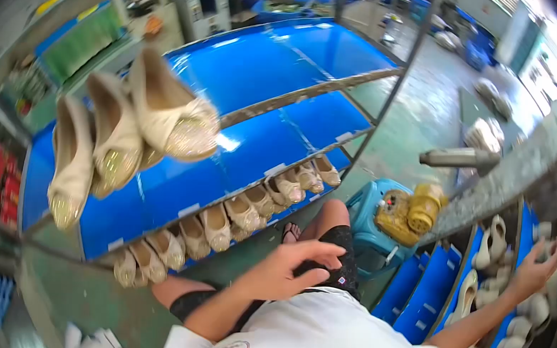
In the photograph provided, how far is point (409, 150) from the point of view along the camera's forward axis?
148.7 centimetres

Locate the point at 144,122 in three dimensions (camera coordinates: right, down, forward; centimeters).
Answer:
(-16.4, -6.6, 22.9)

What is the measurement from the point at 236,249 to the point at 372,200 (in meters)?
0.86

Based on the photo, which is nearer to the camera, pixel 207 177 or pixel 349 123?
pixel 207 177

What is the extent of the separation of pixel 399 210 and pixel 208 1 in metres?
2.63

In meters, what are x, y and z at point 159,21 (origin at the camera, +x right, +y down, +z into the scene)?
(-0.981, -1.318, 1.312)

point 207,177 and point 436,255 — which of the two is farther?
point 436,255

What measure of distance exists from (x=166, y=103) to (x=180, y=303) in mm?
587

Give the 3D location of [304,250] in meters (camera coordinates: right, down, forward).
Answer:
(0.040, 0.112, 0.307)

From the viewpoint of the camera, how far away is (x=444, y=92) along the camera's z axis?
6.386 feet

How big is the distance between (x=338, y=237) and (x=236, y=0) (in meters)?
2.28

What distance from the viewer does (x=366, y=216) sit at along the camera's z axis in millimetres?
801

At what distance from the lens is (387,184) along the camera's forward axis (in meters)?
0.88

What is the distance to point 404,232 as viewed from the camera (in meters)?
0.69

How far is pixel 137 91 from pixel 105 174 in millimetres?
130

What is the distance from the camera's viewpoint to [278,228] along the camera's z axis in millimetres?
1205

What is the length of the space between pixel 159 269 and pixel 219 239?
0.22 metres

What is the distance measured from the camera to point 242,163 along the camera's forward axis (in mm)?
676

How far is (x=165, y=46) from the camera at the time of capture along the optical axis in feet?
4.96

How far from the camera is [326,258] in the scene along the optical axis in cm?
31.9
